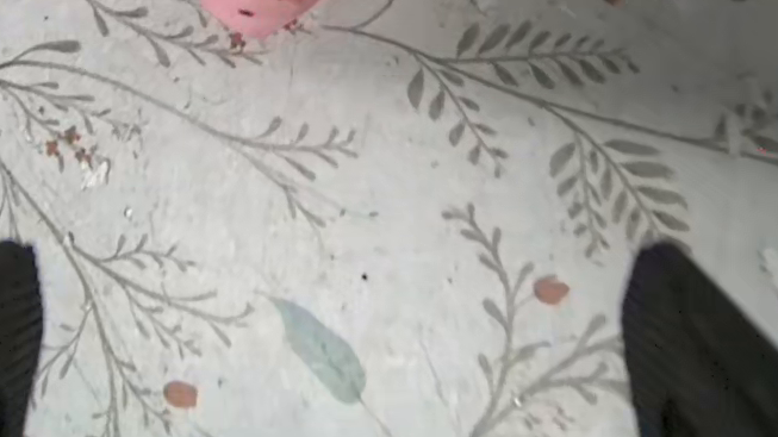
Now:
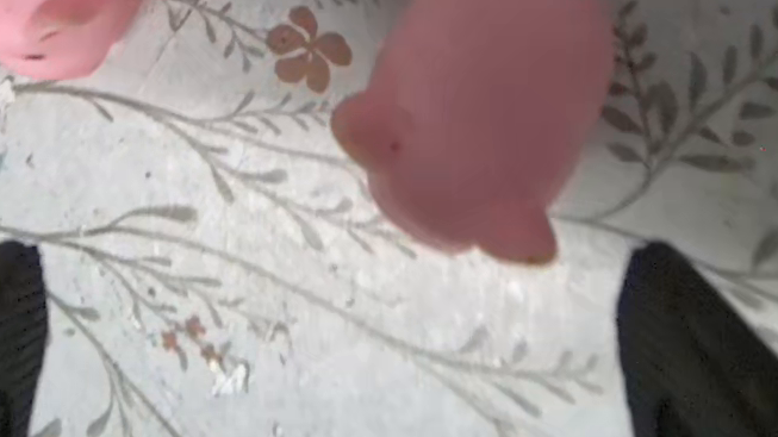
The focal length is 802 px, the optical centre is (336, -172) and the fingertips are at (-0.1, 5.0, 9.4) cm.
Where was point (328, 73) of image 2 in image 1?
out of view
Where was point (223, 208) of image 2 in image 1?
[99, 40]
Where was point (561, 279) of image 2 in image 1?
[333, 74]
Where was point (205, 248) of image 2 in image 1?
[84, 72]
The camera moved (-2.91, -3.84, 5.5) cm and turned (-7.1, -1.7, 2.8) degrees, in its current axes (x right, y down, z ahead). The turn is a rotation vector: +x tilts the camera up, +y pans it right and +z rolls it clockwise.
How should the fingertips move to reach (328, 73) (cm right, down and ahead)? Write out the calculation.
Match in image 1: out of view, so can't triangulate
Estimated depth: about 13.9 cm
Right of the camera: about -0.1 cm
Down from the camera: about 4.0 cm
Offset = (right, down, depth) - fingertips = (-0.1, 4.0, 13.9) - (-0.1, 5.0, 9.4) = (0.0, -1.0, 4.5) cm
Is that point where the fingertips would close? no
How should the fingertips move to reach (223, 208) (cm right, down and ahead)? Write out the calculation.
Match in image 1: (99, 40)
Lens distortion: small
Corrected for the turn = (99, 40) rotated by (7.1, 1.7, -2.8) degrees = (138, -54)
Parallax in y = -54 - 208 = -262 px
Pixels from centre = -54 - (-172) = 118 px
Depth = (focal length * move down - pixels from centre * move ahead) / parallax = (802 * (-3.84) - 118 * 5.5) / (-262) = (-3079.68 - 649) / (-262) = -3728.68 / (-262) = 14.2 cm
Right of the camera: about -2.0 cm
Down from the camera: about 6.3 cm
Offset = (right, down, depth) - fingertips = (-2.0, 6.3, 14.2) - (-0.1, 5.0, 9.4) = (-1.9, 1.3, 4.8) cm
Is that point where the fingertips would close? no
